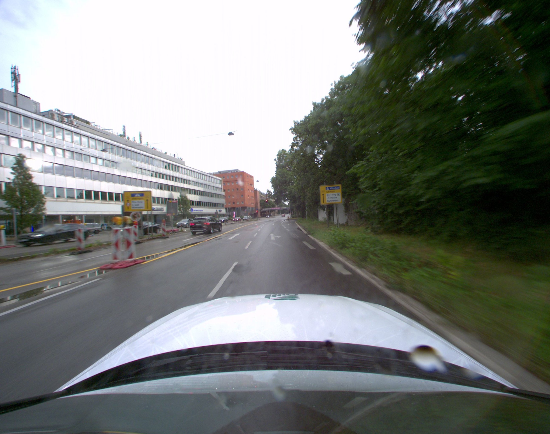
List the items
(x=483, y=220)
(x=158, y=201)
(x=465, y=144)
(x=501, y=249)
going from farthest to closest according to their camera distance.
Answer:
(x=158, y=201) > (x=483, y=220) > (x=501, y=249) > (x=465, y=144)

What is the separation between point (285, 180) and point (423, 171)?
244 ft

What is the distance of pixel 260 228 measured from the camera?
2488cm

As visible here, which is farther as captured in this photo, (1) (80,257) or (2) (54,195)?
(2) (54,195)

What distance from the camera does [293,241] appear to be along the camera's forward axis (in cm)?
1237

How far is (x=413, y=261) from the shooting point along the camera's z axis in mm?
4820

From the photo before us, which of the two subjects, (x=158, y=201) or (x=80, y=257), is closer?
(x=80, y=257)

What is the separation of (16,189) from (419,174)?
40.9 m

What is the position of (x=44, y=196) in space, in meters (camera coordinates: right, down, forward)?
(-30.14, -2.40, 26.41)

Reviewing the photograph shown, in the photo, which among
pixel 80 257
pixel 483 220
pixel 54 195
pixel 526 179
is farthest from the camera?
pixel 54 195

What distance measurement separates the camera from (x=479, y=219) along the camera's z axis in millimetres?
5804

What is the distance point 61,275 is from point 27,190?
30385 mm

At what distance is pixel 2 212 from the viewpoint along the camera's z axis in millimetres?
25445

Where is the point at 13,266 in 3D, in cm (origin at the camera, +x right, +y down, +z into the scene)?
(-949, 180, 736)

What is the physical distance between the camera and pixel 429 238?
831 cm

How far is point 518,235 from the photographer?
189 inches

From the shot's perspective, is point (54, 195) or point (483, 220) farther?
point (54, 195)

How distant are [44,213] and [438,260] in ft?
132

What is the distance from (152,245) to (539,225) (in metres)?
14.9

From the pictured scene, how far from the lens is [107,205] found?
3782 cm

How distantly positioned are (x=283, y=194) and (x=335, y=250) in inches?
2745

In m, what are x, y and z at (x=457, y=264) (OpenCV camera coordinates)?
(3.91, 1.06, 4.51)

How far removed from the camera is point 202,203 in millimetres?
76692
